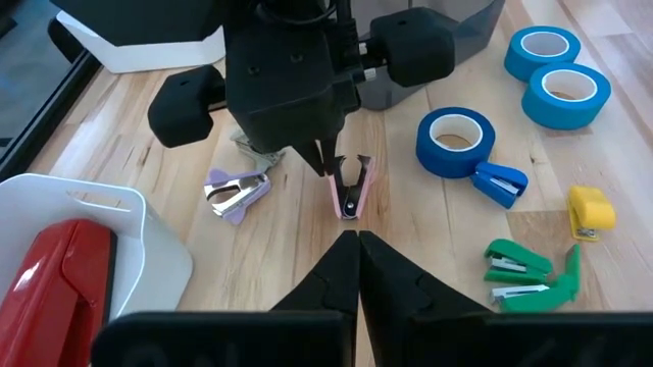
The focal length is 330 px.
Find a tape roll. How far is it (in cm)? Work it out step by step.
Pixel: (450, 162)
Edge pixels: (416, 142), (493, 142)
Span in the image = 493 - 416 = 77 px
Actual span ~ 6.0 cm
Distance = focal length * actual span / span in the image = 330 * 6.0 / 77 = 25.7 cm
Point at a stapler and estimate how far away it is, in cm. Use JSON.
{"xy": [55, 306], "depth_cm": 21.8}
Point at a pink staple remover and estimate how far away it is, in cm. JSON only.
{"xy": [350, 195], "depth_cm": 27.2}
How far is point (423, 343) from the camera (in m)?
0.053
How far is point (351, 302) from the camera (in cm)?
6.2
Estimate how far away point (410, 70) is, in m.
0.187
